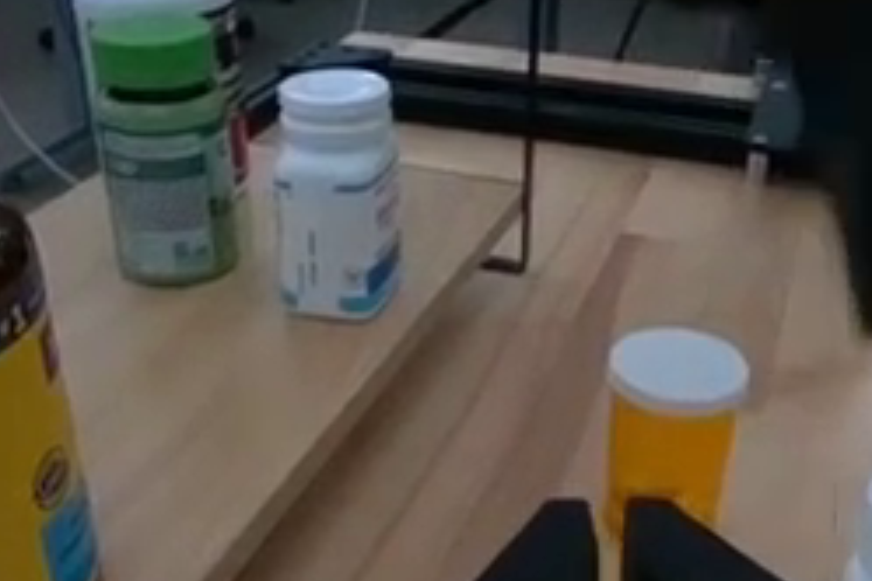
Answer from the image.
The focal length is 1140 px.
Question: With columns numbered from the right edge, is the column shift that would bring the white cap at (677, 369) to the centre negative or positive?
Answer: positive

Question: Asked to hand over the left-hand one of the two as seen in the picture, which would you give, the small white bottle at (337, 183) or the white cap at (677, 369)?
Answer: the small white bottle

